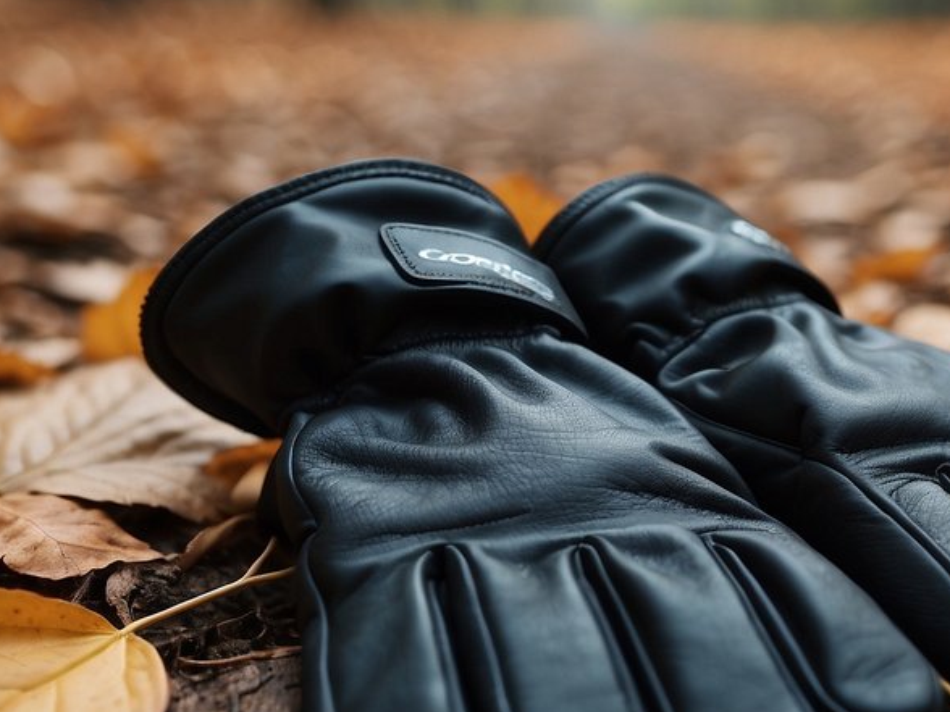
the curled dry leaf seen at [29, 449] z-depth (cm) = 28.4
